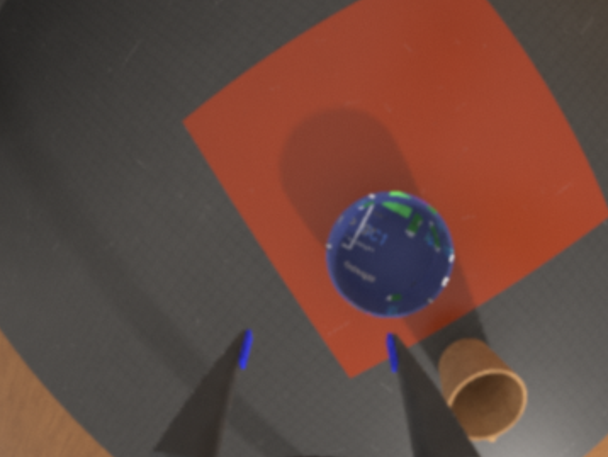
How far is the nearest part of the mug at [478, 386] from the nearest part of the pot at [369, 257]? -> 7cm
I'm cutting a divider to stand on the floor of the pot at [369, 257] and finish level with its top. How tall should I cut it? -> 4cm
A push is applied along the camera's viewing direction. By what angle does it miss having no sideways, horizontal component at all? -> 11°
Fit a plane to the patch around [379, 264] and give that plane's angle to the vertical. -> 90°
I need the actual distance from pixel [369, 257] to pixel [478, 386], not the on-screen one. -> 19cm
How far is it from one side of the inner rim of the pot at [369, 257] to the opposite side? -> 11cm
